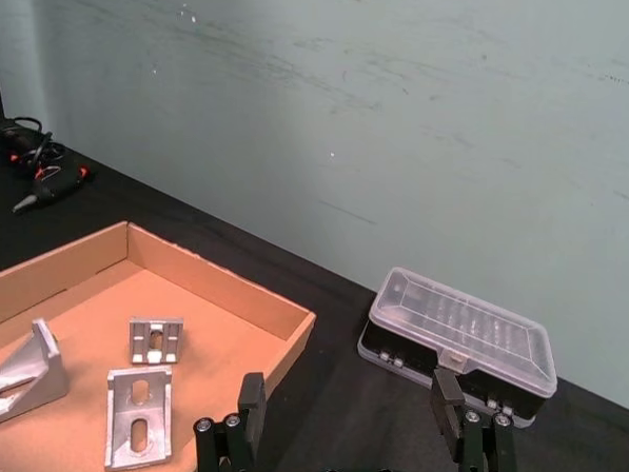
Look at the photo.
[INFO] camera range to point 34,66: 945 mm
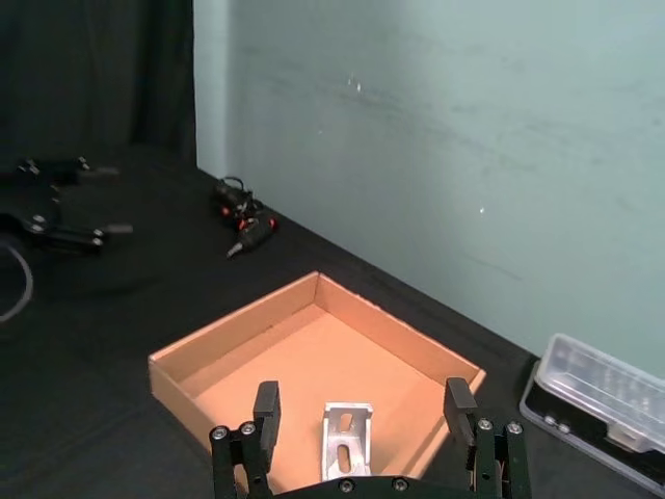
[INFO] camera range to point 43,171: 353 mm
